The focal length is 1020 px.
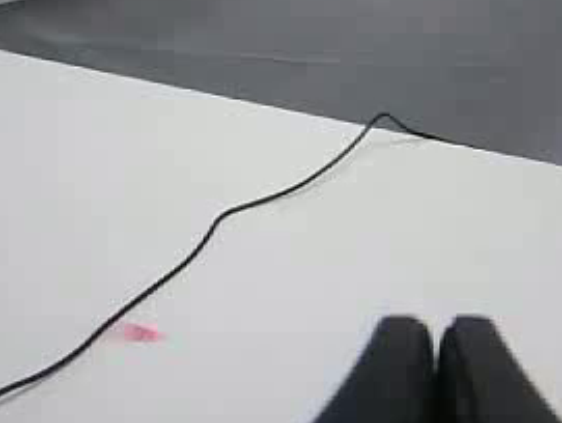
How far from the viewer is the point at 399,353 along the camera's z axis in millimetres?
104

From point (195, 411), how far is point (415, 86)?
2.806 ft

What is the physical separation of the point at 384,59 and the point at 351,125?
0.532 m

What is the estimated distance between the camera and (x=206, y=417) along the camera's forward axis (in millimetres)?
442

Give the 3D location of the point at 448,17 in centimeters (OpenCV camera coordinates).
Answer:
(19.8, -23.1, 119.3)

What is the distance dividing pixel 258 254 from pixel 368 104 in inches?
28.91

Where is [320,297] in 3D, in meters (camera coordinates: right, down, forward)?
(0.020, 0.044, 0.528)

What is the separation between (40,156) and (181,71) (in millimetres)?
695

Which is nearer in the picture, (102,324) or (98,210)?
(102,324)

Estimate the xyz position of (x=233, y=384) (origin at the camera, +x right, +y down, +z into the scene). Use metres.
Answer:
(-0.020, 0.076, 0.463)

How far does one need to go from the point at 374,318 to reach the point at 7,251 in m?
0.192

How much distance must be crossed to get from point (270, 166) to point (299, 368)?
21.3 centimetres

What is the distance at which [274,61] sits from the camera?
1284 millimetres

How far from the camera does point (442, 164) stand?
0.676 metres

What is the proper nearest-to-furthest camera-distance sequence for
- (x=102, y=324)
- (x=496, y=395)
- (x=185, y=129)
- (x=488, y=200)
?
(x=496, y=395)
(x=102, y=324)
(x=488, y=200)
(x=185, y=129)

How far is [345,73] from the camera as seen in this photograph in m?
1.264

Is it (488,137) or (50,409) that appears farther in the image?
(488,137)

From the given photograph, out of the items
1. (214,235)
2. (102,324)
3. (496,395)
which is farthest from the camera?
(214,235)

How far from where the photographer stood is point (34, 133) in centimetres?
68.0

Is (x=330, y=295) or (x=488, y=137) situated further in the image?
(x=488, y=137)

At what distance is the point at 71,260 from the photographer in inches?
21.56

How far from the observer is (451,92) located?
1235 millimetres

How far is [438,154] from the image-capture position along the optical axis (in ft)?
2.273
